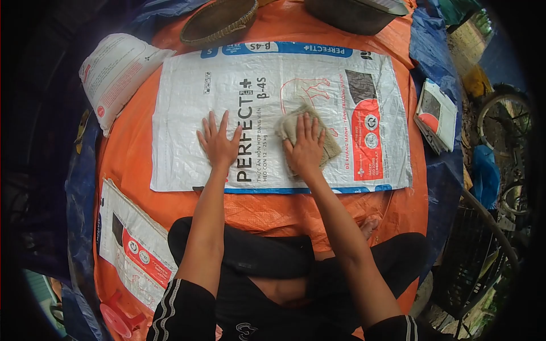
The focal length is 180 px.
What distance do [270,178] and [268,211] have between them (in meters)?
0.093

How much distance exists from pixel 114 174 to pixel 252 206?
1.946 feet

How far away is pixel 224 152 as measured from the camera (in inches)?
17.95

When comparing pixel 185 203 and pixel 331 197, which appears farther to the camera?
pixel 185 203

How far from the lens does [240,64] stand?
0.498m

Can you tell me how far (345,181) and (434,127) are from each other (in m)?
0.430

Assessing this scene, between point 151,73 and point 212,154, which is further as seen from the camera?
point 151,73

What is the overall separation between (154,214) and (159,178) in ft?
0.389

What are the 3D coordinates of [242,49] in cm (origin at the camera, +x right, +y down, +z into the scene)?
(-9.6, -40.2, 47.8)

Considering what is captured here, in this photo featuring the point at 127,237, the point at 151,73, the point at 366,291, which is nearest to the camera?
the point at 366,291

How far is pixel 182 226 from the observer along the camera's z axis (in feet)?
1.160

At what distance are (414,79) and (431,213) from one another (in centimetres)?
56.0

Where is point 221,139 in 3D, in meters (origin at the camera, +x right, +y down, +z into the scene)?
(-0.139, -0.085, 0.468)

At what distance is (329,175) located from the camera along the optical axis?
0.481m

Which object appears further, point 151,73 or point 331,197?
point 151,73

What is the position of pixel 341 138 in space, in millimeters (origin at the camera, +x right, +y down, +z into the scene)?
(206, -93, 482)

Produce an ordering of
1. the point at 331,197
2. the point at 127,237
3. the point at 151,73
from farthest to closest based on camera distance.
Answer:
the point at 151,73 → the point at 127,237 → the point at 331,197

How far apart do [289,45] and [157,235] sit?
0.751 m

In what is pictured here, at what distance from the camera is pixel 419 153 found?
467 millimetres

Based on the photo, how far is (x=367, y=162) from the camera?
47.8 cm

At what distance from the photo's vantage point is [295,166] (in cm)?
44.9

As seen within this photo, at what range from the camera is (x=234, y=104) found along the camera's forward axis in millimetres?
496

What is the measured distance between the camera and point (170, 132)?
18.99 inches
